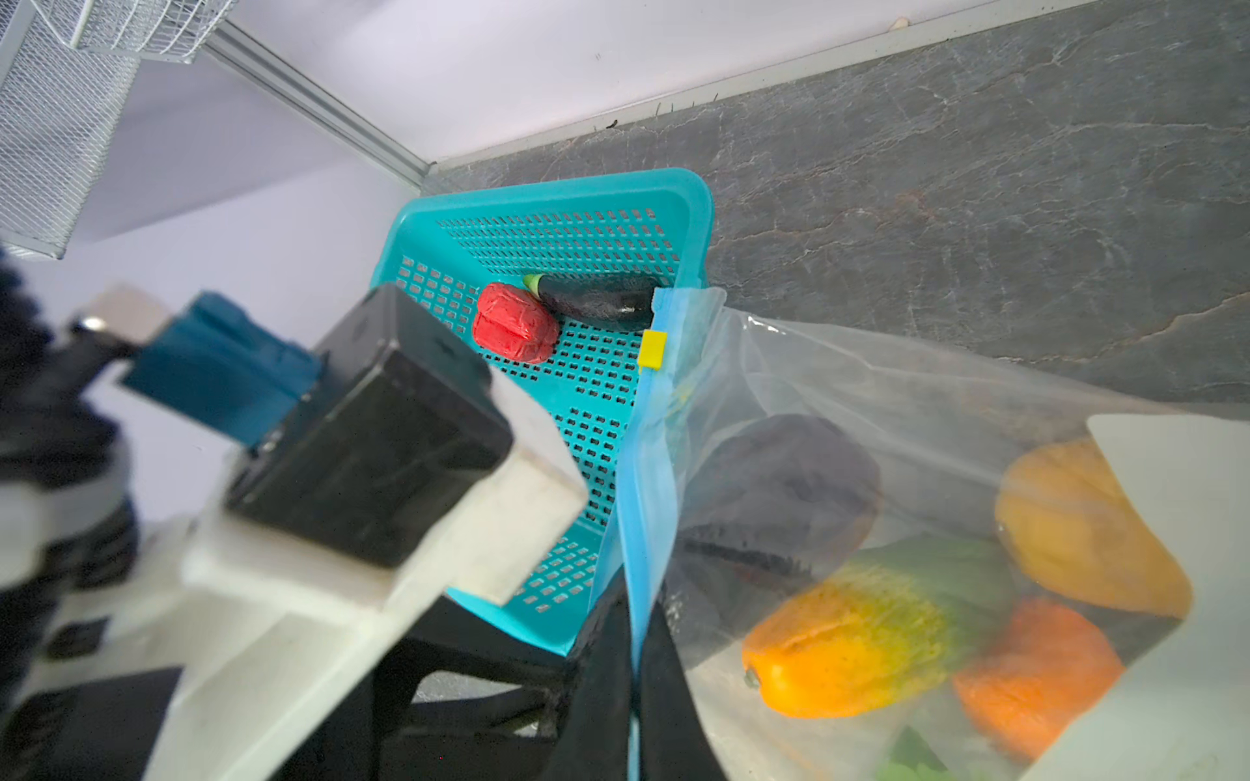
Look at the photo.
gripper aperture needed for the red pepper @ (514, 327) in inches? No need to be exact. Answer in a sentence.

A gripper closing on the red pepper @ (514, 327) needs an opening of about 3in.

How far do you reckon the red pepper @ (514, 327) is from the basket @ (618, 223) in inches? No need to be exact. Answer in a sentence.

The vector from the red pepper @ (514, 327) to the basket @ (618, 223) has a length of 5in.

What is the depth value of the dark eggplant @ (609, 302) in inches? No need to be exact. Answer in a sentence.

Measured from the camera, the dark eggplant @ (609, 302) is 13in away.

